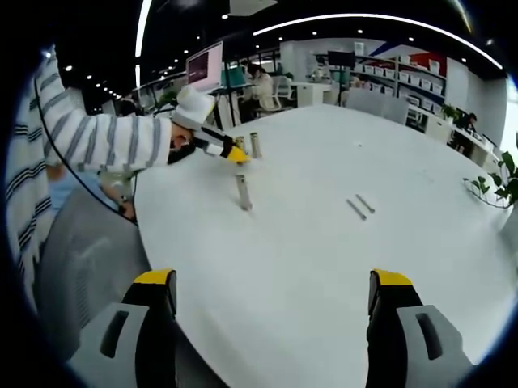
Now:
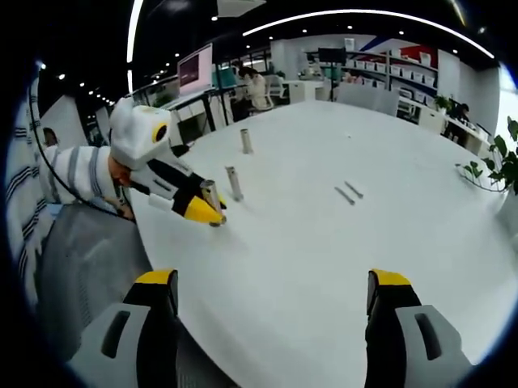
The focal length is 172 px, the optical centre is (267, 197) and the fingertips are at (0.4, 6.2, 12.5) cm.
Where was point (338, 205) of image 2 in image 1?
[348, 217]
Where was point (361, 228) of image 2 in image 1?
[370, 243]
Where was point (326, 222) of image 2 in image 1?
[336, 236]
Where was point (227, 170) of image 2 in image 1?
[237, 178]
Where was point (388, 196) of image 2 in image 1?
[398, 210]
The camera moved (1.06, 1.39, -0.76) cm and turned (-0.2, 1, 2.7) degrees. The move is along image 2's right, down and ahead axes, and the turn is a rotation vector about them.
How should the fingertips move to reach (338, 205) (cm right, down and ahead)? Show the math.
In image 1: (348, 217)
Lens distortion: small
With the camera's turn undone = (348, 217) rotated by (0.2, -1, -2.7) degrees = (345, 212)
Disparity in x = 345 − 338 = 7 px, too small to triangulate
Estimated depth ≈ 26.3 cm
Right of the camera ≈ 11.6 cm
Down from the camera ≈ 1.3 cm
From the fingertips = (right, down, depth) − fingertips = (11.6, 1.3, 26.3) − (0.4, 6.2, 12.5) = (11.2, -4.9, 13.8) cm
Between the fingers? no
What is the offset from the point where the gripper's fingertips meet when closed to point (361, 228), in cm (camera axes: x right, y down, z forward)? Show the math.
In image 1: (370, 243)
Lens distortion: too large to triangulate
Estimated depth ≈ 22.2 cm
Right of the camera ≈ 13.7 cm
Down from the camera ≈ 4.6 cm
From the fingertips = (right, down, depth) − fingertips = (13.7, 4.6, 22.2) − (0.4, 6.2, 12.5) = (13.3, -1.6, 9.7) cm
Between the fingers? no
